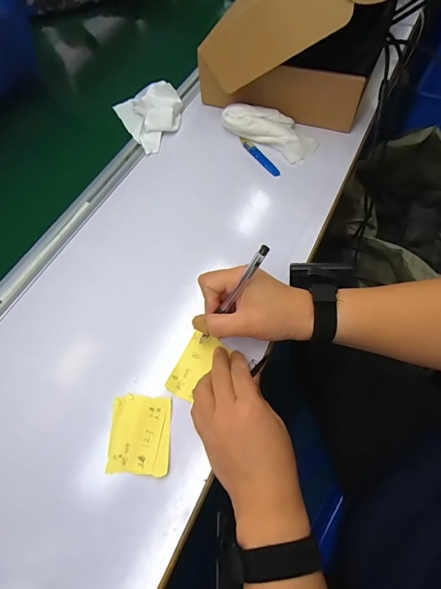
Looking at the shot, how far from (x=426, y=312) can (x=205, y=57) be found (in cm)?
47.8

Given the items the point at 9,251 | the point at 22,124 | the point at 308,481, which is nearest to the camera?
the point at 308,481

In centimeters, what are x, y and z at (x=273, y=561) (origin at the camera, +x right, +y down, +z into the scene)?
(4.1, 20.4, 27.0)

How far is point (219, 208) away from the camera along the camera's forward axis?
0.559m

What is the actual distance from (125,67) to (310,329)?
93.3 cm

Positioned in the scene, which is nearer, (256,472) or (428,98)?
(256,472)

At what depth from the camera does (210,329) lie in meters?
0.350

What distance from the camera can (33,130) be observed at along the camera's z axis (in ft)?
2.636

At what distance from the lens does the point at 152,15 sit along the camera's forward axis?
87.8 cm

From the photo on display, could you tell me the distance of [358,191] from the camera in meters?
0.776

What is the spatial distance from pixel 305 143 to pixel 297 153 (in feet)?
0.080

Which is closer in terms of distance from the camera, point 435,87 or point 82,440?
point 82,440

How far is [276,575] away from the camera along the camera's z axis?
261mm

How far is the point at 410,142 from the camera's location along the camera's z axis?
0.824 m

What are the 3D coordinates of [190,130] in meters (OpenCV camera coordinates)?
(-0.048, -0.266, 0.576)

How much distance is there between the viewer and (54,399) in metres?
0.567

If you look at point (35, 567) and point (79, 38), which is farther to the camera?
point (79, 38)

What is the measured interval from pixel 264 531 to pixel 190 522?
0.074 metres

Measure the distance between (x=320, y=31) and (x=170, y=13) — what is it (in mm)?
636

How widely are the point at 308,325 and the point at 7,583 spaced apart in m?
0.453

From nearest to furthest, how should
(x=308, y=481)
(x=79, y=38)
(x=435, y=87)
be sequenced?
1. (x=308, y=481)
2. (x=79, y=38)
3. (x=435, y=87)

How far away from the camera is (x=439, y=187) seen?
87.8cm

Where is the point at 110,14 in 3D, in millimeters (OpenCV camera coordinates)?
(-266, -675, 854)
